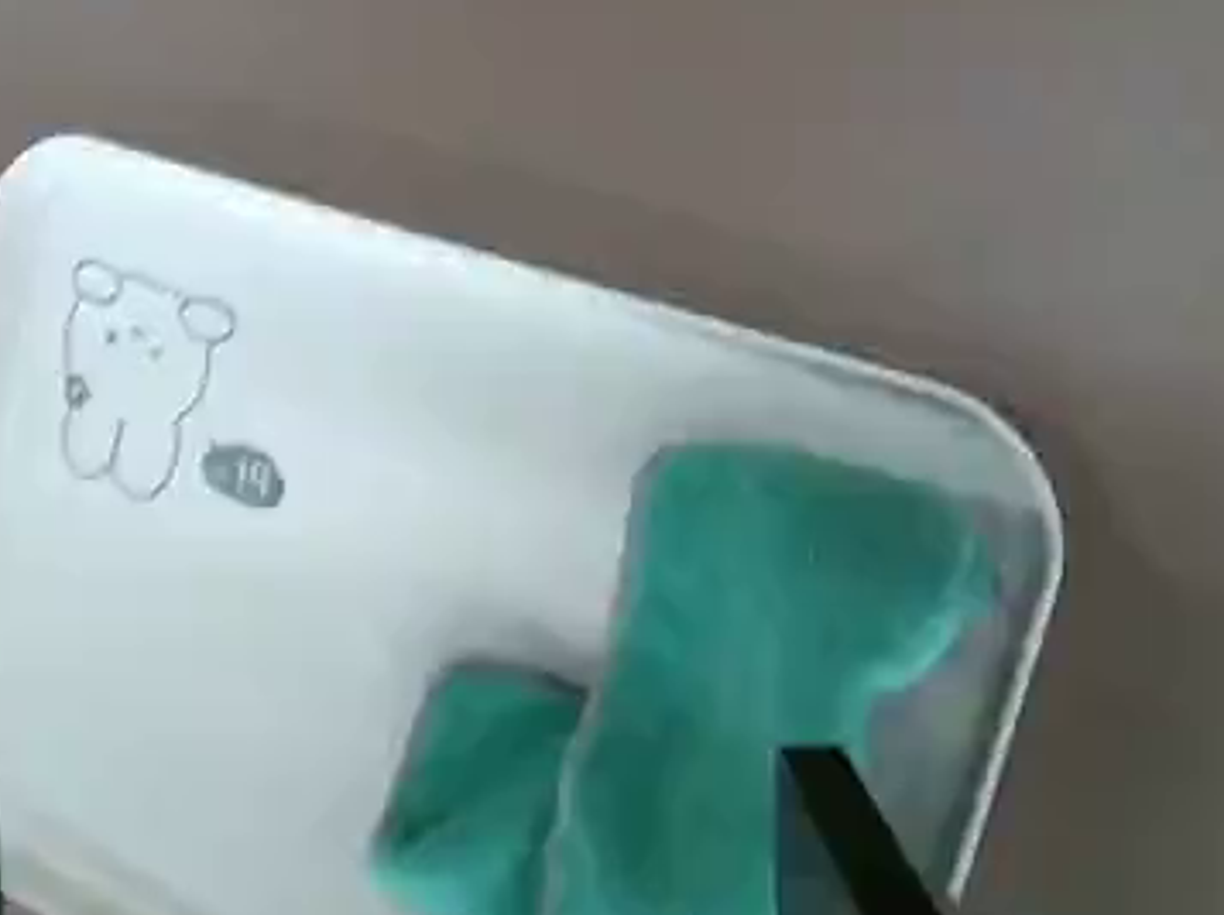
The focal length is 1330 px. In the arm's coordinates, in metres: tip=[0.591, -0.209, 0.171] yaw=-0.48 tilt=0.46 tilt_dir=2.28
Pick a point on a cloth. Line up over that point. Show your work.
Cloth: pixel (711, 735)
Spot straight below the gripper: (717, 570)
Error right in the image ≈ -0.001 m
Error up in the image ≈ -0.034 m
Image right, in the arm's axes = (cos(yaw), sin(yaw)) = (cos(-0.48), sin(-0.48)) = (0.887, -0.462)
Image up, in the arm's axes = (-sin(yaw), cos(yaw)) = (0.462, 0.887)
Move = error right · image right + error up · image up = -0.001 · (0.887, -0.462) + (-0.034) · (0.462, 0.887) = (-0.017, -0.030) m
New position = tip + move = (0.591, -0.209) + (-0.017, -0.030) = (0.574, -0.239) m
Distance to move = √((-0.017)² + (-0.030)²) = 0.034 m
Lined up already (within 0.02 m)? 0.034 ≥ 0.02, so no
